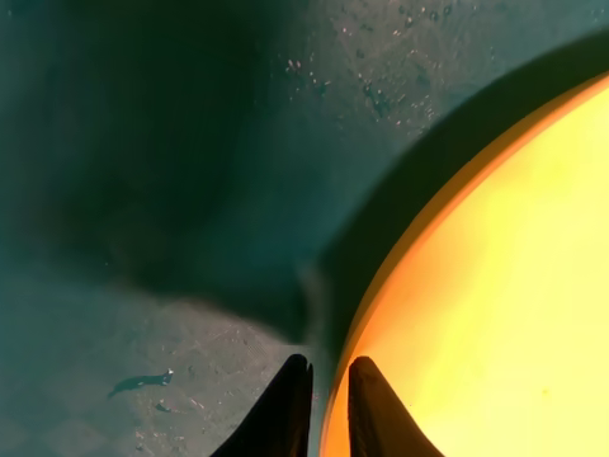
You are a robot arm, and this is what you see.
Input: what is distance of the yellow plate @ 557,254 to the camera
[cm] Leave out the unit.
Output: 9.9
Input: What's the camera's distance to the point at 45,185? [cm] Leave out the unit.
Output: 8.4
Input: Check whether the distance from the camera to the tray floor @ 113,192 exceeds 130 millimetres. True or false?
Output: false
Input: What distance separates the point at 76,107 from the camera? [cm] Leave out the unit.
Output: 7.9
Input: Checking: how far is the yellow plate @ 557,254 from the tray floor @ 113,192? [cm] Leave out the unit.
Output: 10.4
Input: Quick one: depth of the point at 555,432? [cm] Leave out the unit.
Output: 12.4
